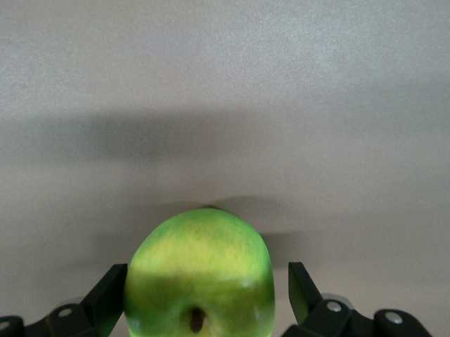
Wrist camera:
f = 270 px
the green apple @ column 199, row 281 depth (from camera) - 11.4 centimetres
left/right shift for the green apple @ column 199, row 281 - Left 0.1 centimetres
